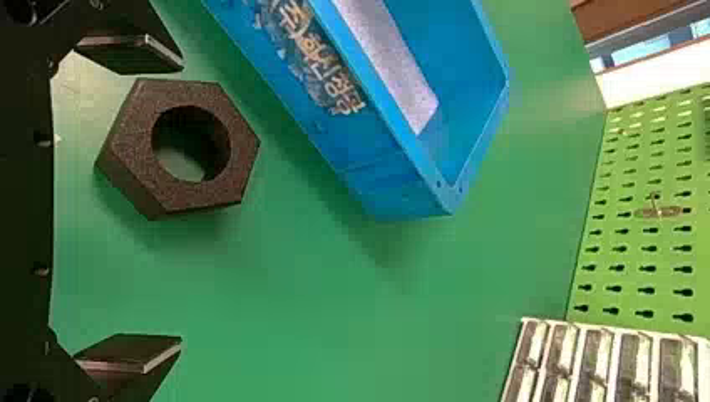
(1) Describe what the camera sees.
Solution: A dark hexagonal nut-shaped piece lies on a green surface near the two dark fingers of a gripper. Next to it is a blue plastic bin with Korean lettering on its side. On the right there is a green panel with rows of keyhole-shaped slots, and below it a rack of pale compartments.
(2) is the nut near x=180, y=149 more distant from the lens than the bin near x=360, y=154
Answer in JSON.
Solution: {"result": false}
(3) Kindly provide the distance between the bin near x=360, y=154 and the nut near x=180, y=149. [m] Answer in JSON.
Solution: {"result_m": 0.149}
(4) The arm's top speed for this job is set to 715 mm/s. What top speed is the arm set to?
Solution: 715 mm/s
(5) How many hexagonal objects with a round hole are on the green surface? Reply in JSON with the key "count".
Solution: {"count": 1}
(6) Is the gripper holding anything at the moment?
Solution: No, it appears to be empty.
